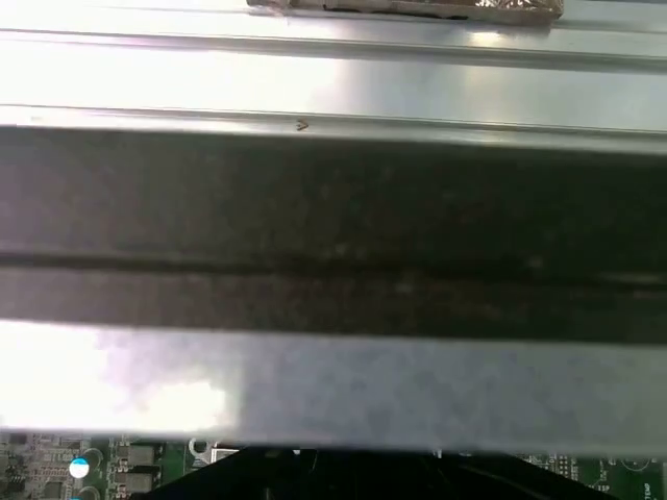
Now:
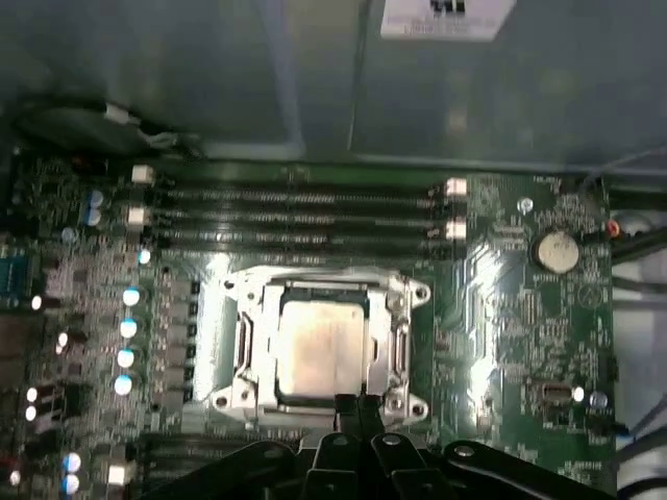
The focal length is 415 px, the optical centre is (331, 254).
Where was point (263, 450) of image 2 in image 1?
on the gripper
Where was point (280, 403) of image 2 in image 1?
out of view
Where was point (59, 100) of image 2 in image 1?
out of view
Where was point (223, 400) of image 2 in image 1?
out of view
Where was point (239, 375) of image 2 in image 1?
out of view
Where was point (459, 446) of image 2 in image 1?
on the gripper
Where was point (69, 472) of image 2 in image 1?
out of view
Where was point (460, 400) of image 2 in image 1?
out of view
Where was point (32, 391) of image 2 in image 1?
out of view
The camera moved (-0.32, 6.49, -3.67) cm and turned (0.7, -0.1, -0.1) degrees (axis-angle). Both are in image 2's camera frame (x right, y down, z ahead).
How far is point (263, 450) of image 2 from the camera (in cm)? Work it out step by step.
Match in image 1: it moves with the camera, so can't triangulate
Depth by eye ≈ 10.9 cm
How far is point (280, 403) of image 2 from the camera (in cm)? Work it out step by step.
Match in image 1: out of view, so can't triangulate
Depth by eye ≈ 19.4 cm
